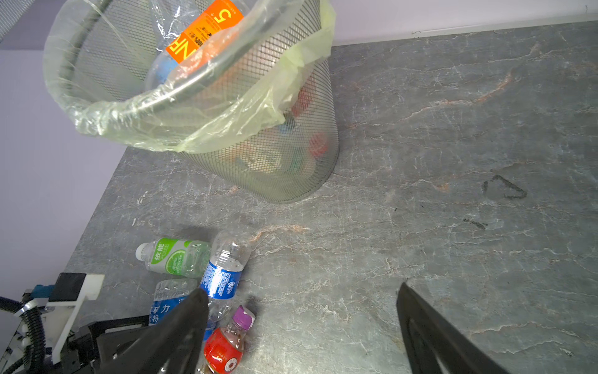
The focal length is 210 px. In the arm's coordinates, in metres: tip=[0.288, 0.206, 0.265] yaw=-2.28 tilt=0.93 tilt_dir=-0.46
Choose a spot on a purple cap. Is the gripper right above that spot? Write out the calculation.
Purple cap: pixel (244, 317)
Going straight down, the gripper lands at: (352, 286)
Offset right in the picture: about -0.163 m
Offset up in the picture: about -0.039 m
Picture right, in the arm's axes = (cos(yaw), sin(yaw)) = (cos(-2.28), sin(-2.28)) = (-0.651, -0.759)
Picture up, in the arm's axes = (-sin(yaw), cos(yaw)) = (0.759, -0.651)
Move = offset right * picture right + offset up * picture up = -0.163 * (-0.651, -0.759) + (-0.039) * (0.759, -0.651) = (0.077, 0.149) m
Target = tip + move = (0.288, 0.206) + (0.077, 0.149) = (0.365, 0.355) m
Length of the move = sqrt(0.077^2 + 0.149^2) = 0.168 m
Lined up (within 0.02 m)? 0.168 >= 0.02, so no
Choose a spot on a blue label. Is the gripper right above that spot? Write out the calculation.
Blue label: pixel (219, 281)
Going straight down, the gripper lands at: (352, 286)
Offset right in the picture: about -0.195 m
Offset up in the picture: about 0.008 m
Picture right, in the arm's axes = (cos(yaw), sin(yaw)) = (cos(-2.28), sin(-2.28)) = (-0.651, -0.759)
Picture up, in the arm's axes = (-sin(yaw), cos(yaw)) = (0.759, -0.651)
Move = offset right * picture right + offset up * picture up = -0.195 * (-0.651, -0.759) + 0.008 * (0.759, -0.651) = (0.133, 0.143) m
Target = tip + move = (0.288, 0.206) + (0.133, 0.143) = (0.421, 0.349) m
Length of the move = sqrt(0.133^2 + 0.143^2) = 0.195 m
Lined up (within 0.02 m)? 0.195 >= 0.02, so no
